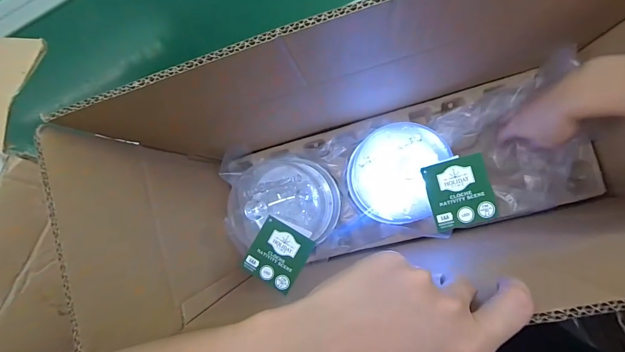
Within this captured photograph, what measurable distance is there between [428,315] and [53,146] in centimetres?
28.7

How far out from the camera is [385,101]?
0.542 metres

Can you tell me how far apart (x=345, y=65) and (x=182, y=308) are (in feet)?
1.391

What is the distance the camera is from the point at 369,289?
0.546ft

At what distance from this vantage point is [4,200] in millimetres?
265

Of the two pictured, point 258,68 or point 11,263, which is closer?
point 11,263

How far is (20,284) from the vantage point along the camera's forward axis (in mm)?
284

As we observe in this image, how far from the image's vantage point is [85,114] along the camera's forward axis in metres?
0.269

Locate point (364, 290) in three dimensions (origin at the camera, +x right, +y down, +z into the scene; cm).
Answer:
(2.8, 6.1, 16.6)

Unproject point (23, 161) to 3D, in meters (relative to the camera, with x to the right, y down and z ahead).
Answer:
(-0.257, -0.013, 0.274)

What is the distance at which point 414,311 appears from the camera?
0.516ft

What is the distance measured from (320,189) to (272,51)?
0.740 feet

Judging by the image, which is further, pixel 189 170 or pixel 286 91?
pixel 286 91

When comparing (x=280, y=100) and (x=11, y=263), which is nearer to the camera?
(x=11, y=263)

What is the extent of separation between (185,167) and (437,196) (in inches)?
12.52

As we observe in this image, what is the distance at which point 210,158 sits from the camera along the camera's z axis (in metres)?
0.456

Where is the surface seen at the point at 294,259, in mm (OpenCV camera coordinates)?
(-20, 96, 354)

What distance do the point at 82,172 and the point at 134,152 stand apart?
0.224ft

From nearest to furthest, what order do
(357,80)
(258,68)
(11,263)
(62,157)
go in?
(62,157), (11,263), (258,68), (357,80)

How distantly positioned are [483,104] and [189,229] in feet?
1.487

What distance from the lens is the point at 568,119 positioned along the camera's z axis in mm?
295

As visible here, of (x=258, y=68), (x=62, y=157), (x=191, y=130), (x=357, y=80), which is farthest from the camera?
(x=357, y=80)

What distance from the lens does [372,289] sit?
166 millimetres
